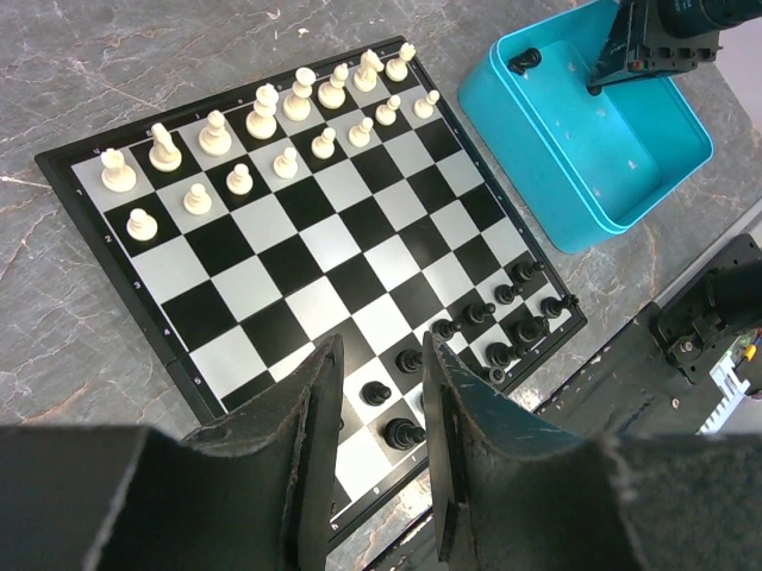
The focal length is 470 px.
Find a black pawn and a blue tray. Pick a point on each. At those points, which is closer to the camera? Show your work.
Black pawn: pixel (403, 434), depth ≈ 29.5 cm
Blue tray: pixel (591, 161), depth ≈ 44.9 cm
Comparison: 29.5 < 44.9
Closer: black pawn
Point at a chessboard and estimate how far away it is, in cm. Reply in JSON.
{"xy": [385, 238], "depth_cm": 32.9}
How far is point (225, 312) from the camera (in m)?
0.28
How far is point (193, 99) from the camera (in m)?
0.32
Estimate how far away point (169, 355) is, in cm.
26.2
